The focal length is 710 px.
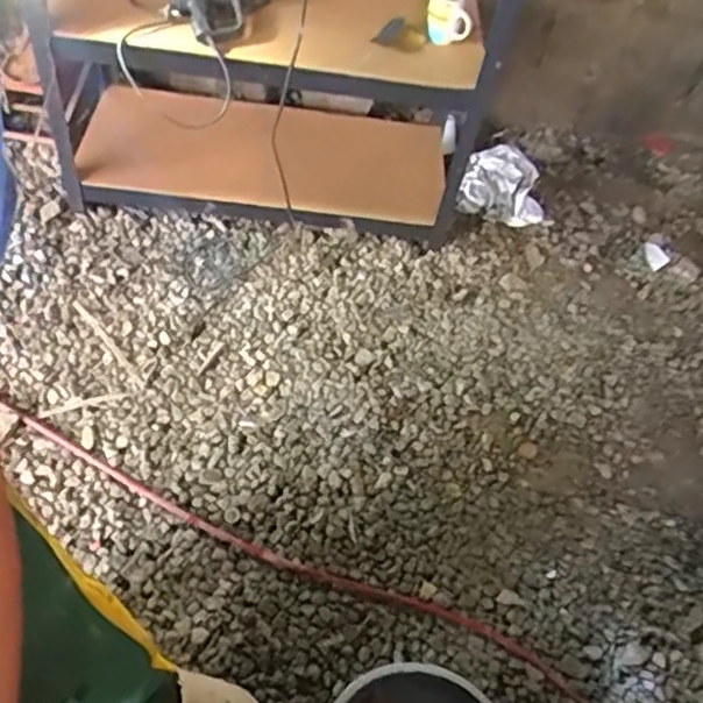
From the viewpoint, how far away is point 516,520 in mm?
1368

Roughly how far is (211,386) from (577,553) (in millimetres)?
804

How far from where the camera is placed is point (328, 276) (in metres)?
1.711

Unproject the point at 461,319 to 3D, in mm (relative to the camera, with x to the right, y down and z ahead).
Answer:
(260, -76, 1668)

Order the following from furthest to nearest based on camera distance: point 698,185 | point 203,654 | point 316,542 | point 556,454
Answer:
point 698,185 > point 556,454 > point 316,542 > point 203,654

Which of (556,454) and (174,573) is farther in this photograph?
(556,454)

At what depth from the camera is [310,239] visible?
5.805ft

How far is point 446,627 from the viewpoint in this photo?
123.6 centimetres

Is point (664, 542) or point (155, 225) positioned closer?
point (664, 542)

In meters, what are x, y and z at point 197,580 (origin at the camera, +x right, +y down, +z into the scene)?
(-0.277, 0.411, 1.269)

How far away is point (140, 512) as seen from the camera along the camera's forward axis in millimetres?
1325

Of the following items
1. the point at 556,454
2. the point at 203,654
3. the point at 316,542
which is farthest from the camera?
the point at 556,454

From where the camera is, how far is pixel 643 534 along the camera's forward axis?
1.353 metres

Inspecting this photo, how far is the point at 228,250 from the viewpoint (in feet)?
5.710

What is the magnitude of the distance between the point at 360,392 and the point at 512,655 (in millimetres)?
595

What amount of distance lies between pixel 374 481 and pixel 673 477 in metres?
0.618

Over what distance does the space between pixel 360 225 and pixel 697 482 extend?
3.227ft

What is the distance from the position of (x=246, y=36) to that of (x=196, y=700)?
125.5 cm

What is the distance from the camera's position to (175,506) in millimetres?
1335

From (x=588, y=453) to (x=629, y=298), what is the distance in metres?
0.462

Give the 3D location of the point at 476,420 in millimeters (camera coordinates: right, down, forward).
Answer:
(266, 147, 1499)

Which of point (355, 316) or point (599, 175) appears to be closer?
point (355, 316)

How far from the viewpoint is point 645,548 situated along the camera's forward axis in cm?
133.7
